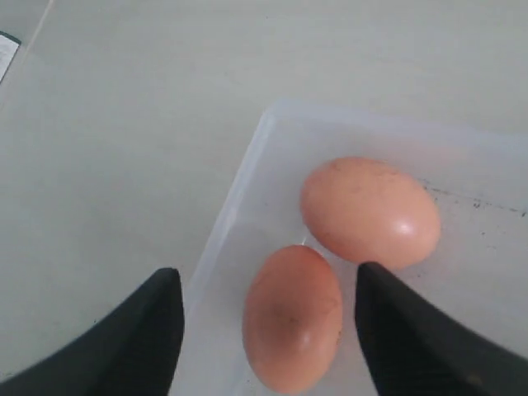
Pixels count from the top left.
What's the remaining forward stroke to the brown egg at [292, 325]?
1.0in
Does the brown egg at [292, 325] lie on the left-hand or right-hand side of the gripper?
right
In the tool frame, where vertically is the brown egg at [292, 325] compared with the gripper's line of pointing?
down: 1.2in
